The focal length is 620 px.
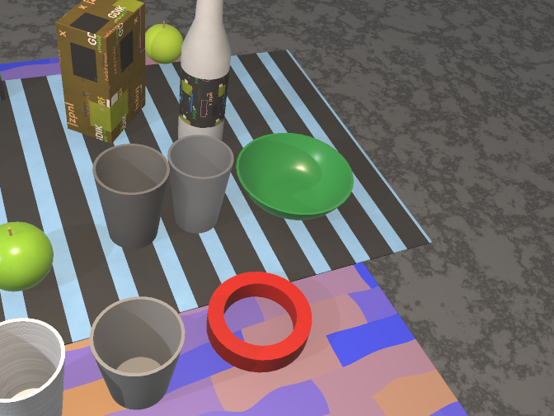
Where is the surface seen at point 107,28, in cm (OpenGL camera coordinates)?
(-19.5, 20.6, -72.1)

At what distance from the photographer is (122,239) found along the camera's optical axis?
27.20 inches

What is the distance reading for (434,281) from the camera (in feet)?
5.80

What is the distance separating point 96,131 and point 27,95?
130 mm

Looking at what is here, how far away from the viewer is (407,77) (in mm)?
2501

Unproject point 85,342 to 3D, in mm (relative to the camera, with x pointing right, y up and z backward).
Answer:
(-189, -132, -618)

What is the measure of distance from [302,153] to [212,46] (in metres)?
0.19

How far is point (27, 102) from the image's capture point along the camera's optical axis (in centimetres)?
85.1

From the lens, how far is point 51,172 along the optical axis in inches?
30.21

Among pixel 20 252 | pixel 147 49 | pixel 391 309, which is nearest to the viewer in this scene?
pixel 20 252

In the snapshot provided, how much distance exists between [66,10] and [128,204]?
209.1 cm

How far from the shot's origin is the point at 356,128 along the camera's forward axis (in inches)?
87.19

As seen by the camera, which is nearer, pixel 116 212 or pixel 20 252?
pixel 20 252

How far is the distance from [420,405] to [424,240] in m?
0.23

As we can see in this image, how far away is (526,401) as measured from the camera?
1539 millimetres

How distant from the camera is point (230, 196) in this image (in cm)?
78.3

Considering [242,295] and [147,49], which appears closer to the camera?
[242,295]
